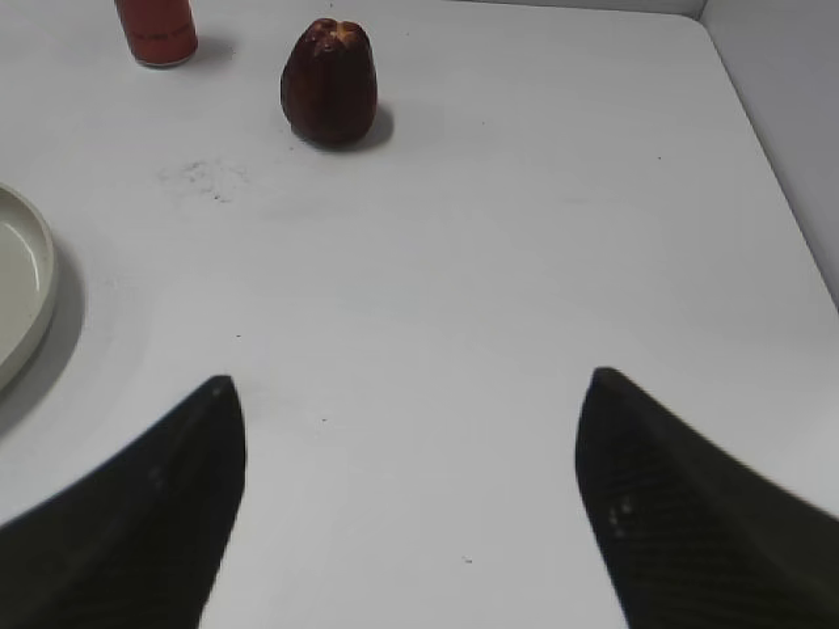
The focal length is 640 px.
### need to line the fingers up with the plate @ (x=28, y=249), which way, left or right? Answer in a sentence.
To bring the tool in line with the plate, nudge it left.

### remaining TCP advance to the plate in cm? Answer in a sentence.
The forward offset of the plate from the gripper's fingertips along the approach axis is 26.7cm.

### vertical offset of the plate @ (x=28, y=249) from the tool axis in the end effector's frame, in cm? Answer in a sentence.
For the arm to point straight at the plate @ (x=28, y=249), its up/down shift in the gripper's frame is 6.4cm down.

